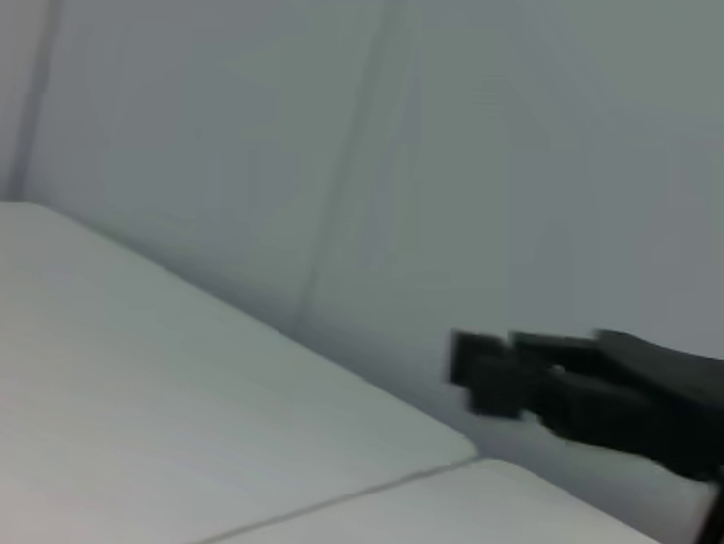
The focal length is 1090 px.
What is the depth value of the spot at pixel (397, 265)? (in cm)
96.1 cm, roughly.
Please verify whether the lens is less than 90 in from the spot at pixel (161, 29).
Yep.
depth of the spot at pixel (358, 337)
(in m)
0.983 m, roughly.
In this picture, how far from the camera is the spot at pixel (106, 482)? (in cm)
Depth: 61.6 cm.
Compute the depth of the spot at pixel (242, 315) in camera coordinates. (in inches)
It's about 39.2 in away.
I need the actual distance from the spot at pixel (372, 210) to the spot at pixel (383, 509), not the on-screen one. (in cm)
About 33.1 cm apart.
